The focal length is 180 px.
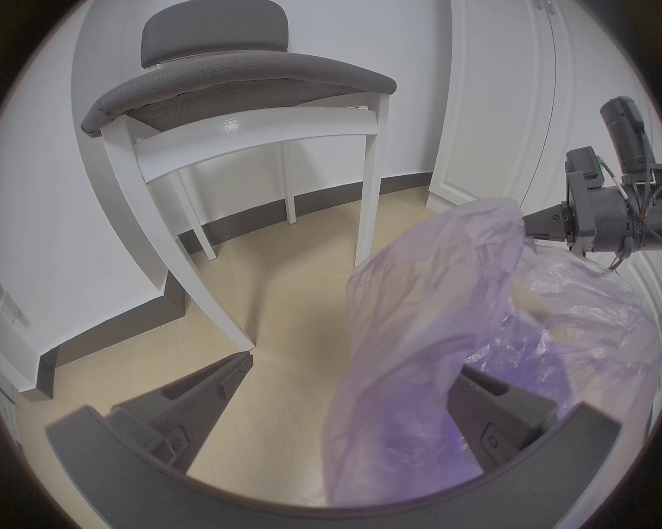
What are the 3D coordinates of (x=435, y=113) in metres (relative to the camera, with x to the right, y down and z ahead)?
(0.591, -0.852, 0.735)

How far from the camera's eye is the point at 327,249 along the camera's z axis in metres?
0.58

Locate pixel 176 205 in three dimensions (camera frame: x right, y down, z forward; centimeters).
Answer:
(-49.7, -19.2, 45.4)

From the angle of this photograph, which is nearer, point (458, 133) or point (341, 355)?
point (341, 355)

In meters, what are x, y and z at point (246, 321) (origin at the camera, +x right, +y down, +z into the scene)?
(-0.200, 0.136, 0.395)

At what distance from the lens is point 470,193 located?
0.59 meters

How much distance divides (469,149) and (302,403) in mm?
939

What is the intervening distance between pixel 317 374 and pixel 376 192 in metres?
0.37

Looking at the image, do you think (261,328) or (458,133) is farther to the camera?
(458,133)

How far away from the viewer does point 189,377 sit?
2.06 inches

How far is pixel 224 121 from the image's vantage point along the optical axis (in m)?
0.13

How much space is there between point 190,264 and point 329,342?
296 mm

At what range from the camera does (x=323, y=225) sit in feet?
2.27

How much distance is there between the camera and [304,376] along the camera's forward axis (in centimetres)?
31.1

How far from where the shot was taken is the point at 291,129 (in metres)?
0.17

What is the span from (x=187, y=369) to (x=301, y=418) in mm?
272

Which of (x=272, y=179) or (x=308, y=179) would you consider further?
(x=308, y=179)

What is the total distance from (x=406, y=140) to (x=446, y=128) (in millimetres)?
258

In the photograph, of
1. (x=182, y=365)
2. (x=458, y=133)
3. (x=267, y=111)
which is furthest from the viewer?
(x=458, y=133)

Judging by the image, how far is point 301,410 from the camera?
0.866 feet

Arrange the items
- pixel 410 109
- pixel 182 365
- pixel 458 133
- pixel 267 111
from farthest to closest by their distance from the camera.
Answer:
pixel 410 109 > pixel 458 133 > pixel 182 365 > pixel 267 111

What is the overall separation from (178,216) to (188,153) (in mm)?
518

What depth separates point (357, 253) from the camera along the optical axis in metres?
0.45
